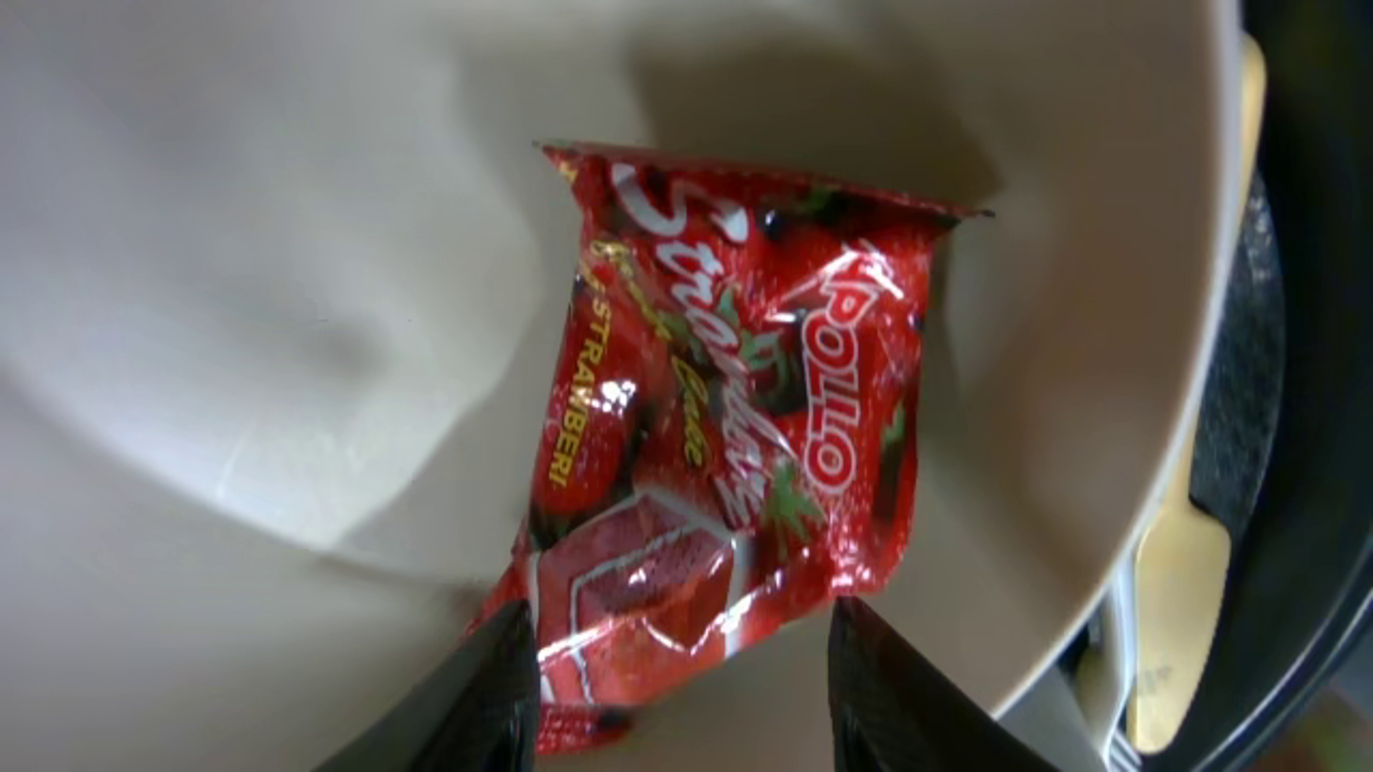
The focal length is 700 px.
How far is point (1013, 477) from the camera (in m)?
0.093
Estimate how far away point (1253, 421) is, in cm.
14.1
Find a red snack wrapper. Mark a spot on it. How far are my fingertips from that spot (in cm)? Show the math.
Where the fingertips would meet: pixel (681, 634), depth ≈ 9.5 cm
Red snack wrapper: pixel (721, 502), depth ≈ 9.3 cm
Ahead = object depth - fingertip depth = 9.3 - 9.5 = -0.2 cm
Right of the fingertips ≈ 0.5 cm
Down from the fingertips ≈ -1.8 cm
Total distance = sqrt(ahead^2 + right^2 + down^2) = sqrt((-0.2)^2 + 0.5^2 + (-1.8)^2) = 1.9 cm
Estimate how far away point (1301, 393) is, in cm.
13.7
